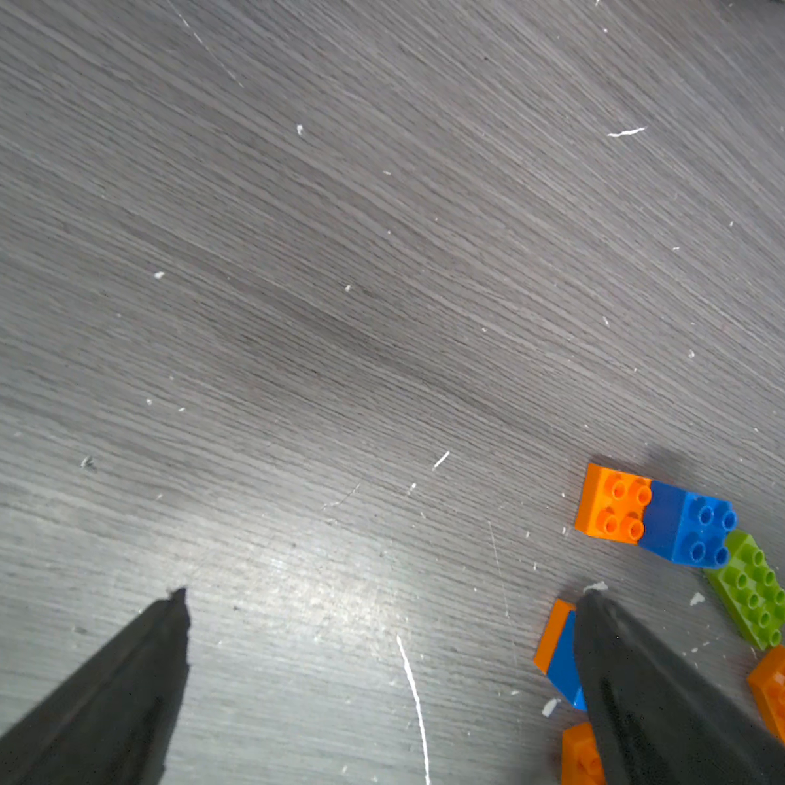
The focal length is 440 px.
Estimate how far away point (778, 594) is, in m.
0.253
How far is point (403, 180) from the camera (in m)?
0.180
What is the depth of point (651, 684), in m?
0.071
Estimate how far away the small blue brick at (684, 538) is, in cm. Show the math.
True size ~ 3.1 cm
Edges: (677, 563), (697, 495)
Size in pixels = sqrt((697 - 677)**2 + (563 - 495)**2) = 71 px
Depth = focal length * true size / size in pixels = 440 * 3.1 / 71 = 19.2 cm
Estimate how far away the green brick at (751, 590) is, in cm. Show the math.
True size ~ 3.4 cm
Edges: (725, 607), (775, 575)
Size in pixels = sqrt((775 - 725)**2 + (607 - 575)**2) = 59 px
Depth = focal length * true size / size in pixels = 440 * 3.4 / 59 = 25.4 cm
